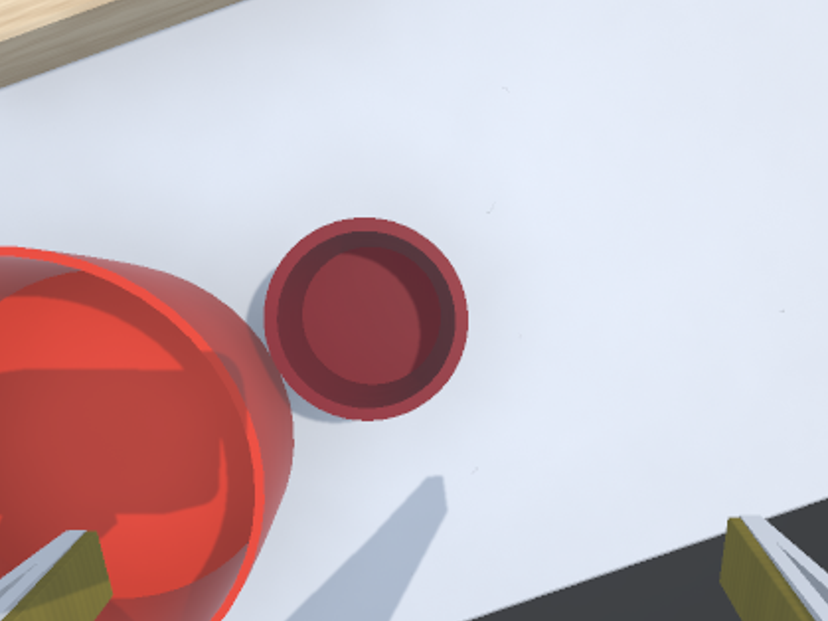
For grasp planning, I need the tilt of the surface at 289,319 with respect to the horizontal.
84°
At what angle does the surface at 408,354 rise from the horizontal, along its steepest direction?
1°
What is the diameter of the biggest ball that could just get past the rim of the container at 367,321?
0.053 metres
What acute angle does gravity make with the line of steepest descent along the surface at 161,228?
90°
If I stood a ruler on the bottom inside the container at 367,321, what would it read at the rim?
0.029 metres
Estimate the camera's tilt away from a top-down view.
2°
